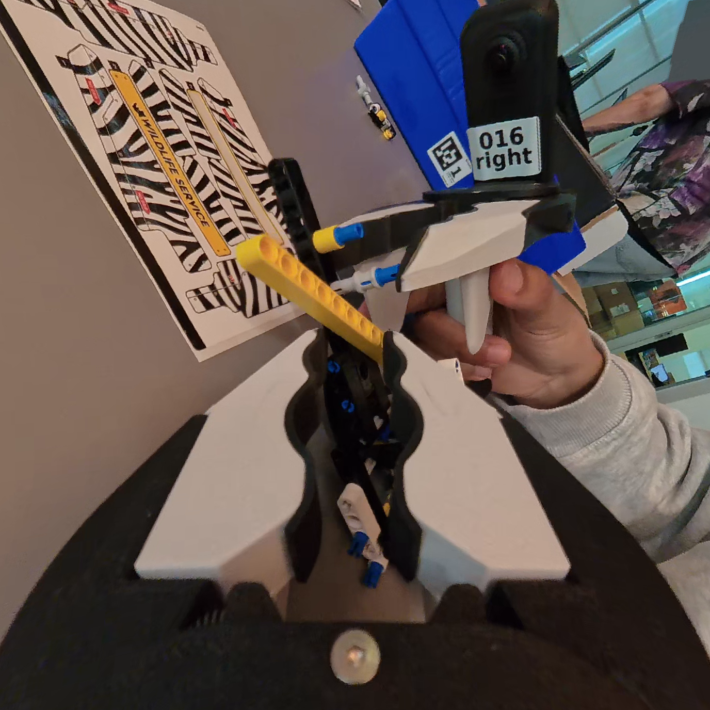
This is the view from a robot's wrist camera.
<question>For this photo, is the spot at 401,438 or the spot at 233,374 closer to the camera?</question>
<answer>the spot at 401,438</answer>
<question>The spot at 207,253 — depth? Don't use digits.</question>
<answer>six inches</answer>
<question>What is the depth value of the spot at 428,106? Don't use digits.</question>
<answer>fifteen inches</answer>
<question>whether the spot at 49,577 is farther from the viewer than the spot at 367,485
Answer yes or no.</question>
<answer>no</answer>
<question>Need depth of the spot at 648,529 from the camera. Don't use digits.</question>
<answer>twelve inches</answer>
